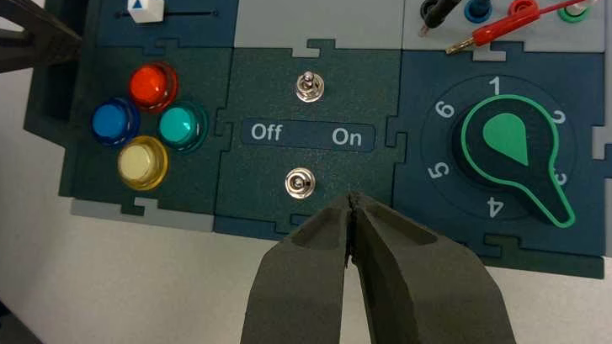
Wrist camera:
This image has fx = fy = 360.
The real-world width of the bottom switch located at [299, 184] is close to 17 millimetres.
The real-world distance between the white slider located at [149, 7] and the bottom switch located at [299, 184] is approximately 140 millimetres.
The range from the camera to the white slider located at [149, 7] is 214 millimetres.
